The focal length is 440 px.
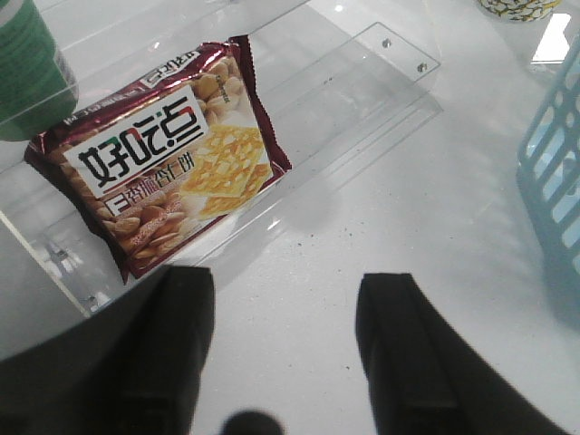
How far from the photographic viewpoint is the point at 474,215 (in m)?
0.356

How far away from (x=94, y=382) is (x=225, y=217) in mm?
265

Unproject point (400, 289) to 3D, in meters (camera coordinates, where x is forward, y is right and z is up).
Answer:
(0.105, 0.026, -0.022)

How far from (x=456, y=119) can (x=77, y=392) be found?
1.314ft

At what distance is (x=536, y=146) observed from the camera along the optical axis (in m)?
0.334

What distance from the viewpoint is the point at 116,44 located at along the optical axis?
1.525 ft

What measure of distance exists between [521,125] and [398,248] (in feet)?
0.567

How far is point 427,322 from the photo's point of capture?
0.305ft

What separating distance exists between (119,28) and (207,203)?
275 millimetres

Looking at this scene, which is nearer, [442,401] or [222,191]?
[442,401]

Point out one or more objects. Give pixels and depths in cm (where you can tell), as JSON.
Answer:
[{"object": "green can", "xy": [27, 72], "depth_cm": 24.1}, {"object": "dark red biscuit packet", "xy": [162, 162], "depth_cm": 27.4}, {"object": "clear acrylic stand", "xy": [362, 101]}]

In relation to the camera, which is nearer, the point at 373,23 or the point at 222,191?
the point at 222,191

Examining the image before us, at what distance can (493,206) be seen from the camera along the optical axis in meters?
0.360

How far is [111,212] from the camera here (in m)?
0.270

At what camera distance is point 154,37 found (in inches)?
18.52

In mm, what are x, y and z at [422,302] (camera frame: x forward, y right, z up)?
(100, 30, -23)

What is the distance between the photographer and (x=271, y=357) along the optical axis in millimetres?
303

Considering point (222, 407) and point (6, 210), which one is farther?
point (6, 210)
